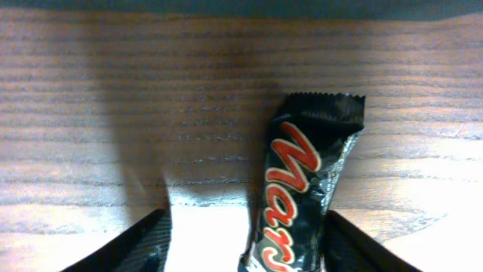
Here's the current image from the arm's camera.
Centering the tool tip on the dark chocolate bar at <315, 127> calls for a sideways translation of 0.022 m to the right.
